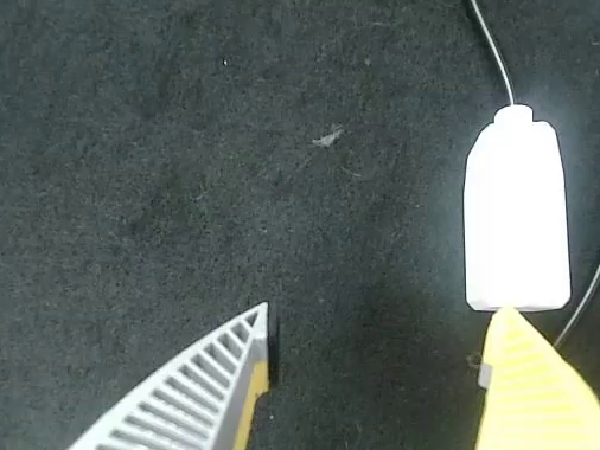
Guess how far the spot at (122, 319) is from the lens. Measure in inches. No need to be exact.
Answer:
6
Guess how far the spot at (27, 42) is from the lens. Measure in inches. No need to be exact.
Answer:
7
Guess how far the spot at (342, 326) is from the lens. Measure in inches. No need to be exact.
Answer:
6
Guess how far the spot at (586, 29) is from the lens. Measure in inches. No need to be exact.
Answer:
7
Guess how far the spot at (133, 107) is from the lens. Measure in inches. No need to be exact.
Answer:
7
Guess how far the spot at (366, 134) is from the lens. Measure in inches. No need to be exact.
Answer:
7
